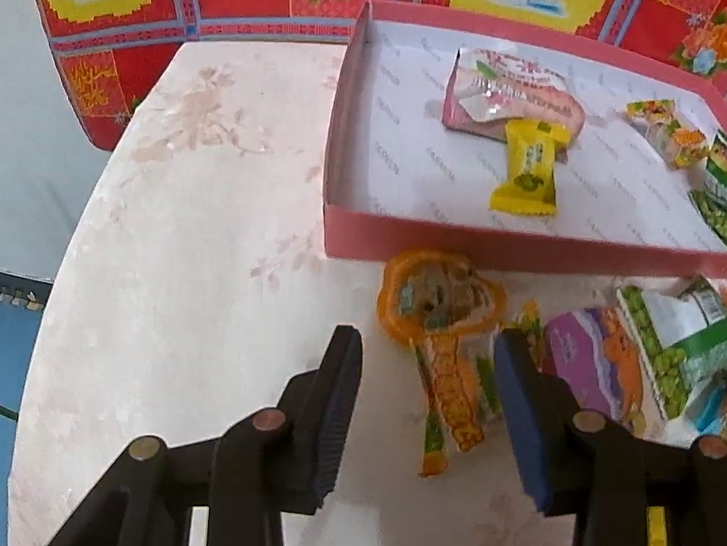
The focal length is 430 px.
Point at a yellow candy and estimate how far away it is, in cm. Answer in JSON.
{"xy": [528, 169], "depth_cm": 19.0}
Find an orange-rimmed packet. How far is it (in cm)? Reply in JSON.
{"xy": [439, 303], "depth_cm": 15.0}
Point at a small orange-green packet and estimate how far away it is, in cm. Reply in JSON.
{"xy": [668, 122], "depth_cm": 24.1}
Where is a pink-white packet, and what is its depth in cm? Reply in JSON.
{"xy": [510, 96], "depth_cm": 19.9}
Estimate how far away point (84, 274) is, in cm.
13.8
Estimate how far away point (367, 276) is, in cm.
16.8
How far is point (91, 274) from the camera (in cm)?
13.9
